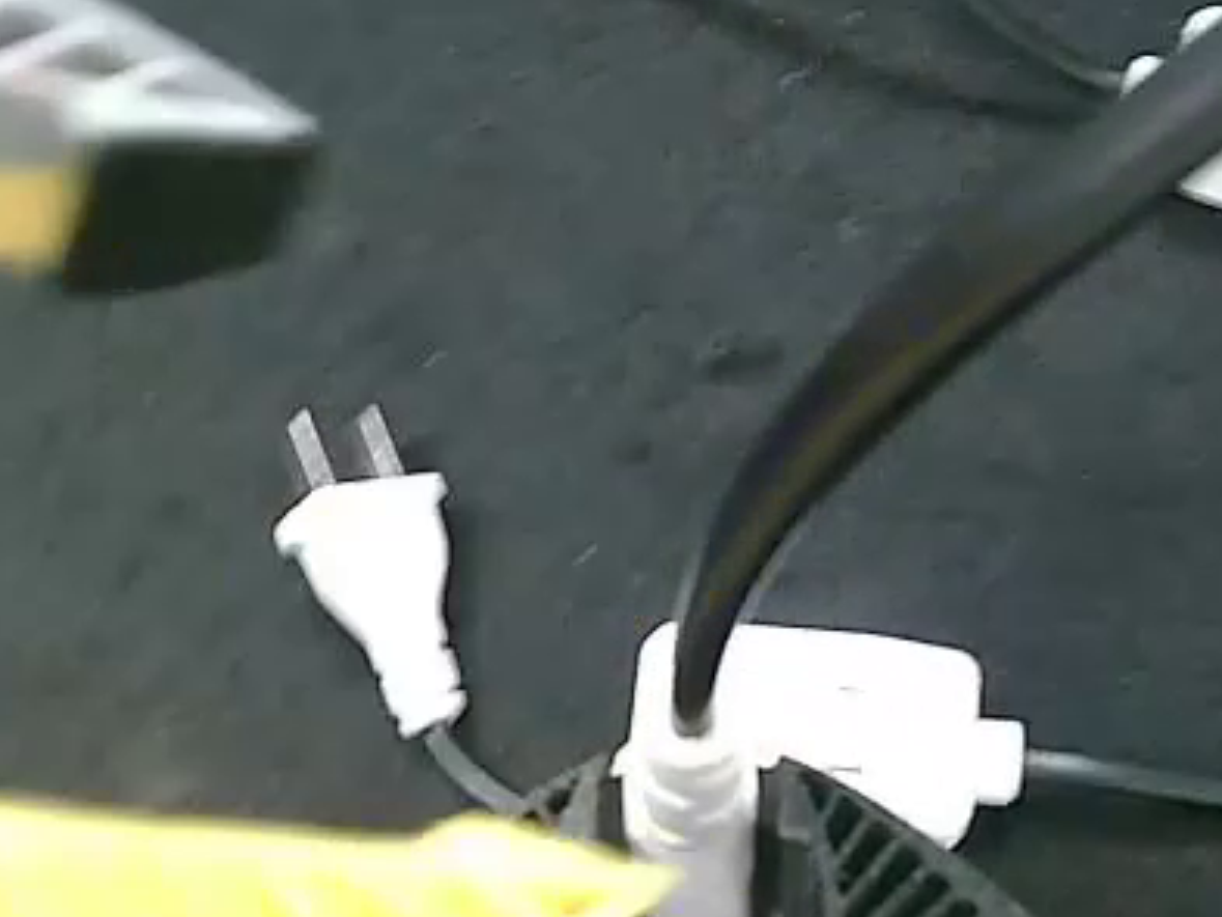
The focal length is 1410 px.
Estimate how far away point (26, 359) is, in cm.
24.9
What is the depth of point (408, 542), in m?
0.225
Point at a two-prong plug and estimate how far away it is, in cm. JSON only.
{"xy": [368, 539], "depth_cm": 22.3}
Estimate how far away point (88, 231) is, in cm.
10.1
